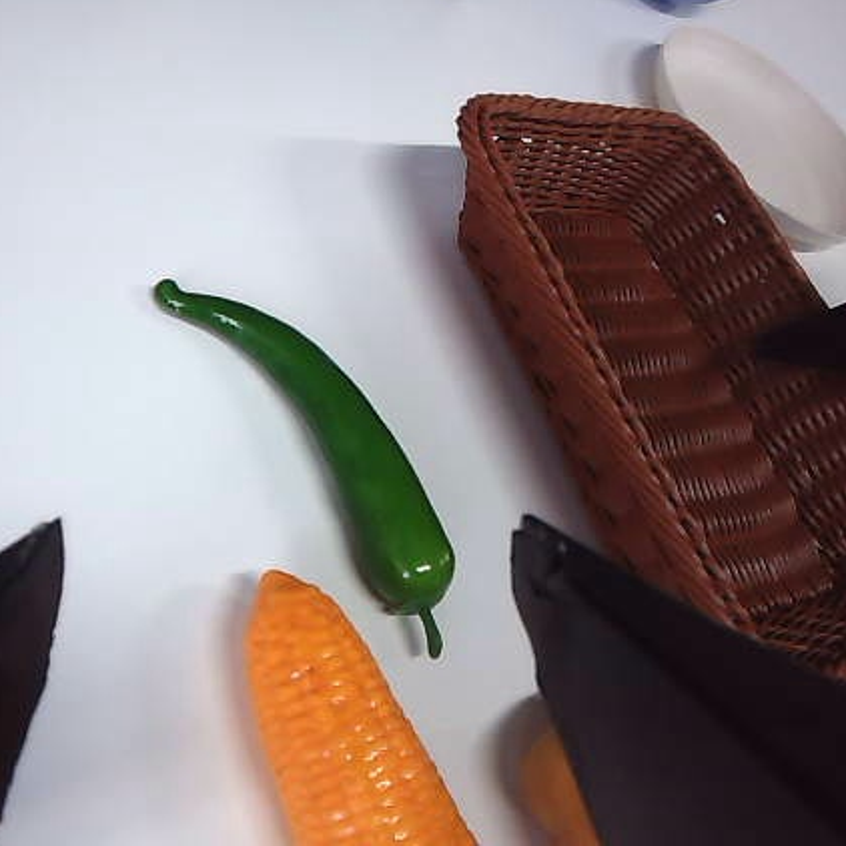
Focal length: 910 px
<question>Is the target, the orange corn located at 361,784, left or right of where the fingers are? Format: JSON</question>
<answer>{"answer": "right"}</answer>
<question>Relative to where the hand is now, is the basket located at 744,480 left or right? Format: JSON</question>
<answer>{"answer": "right"}</answer>
<question>What distance separates the basket located at 744,480 from the camera, in centimeters? Format: JSON</question>
<answer>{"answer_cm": 44.9}</answer>
<question>Teleop check: in the wrist view, should I jog up or down to line up with the orange corn located at 361,784, and how far, in centimeters? Format: JSON Positive means up.</question>
<answer>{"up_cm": -12.9}</answer>
<question>How far past the fingertips, in the pointing direction, is the orange corn located at 361,784, in centimeters? Format: JSON</question>
<answer>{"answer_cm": 8.5}</answer>
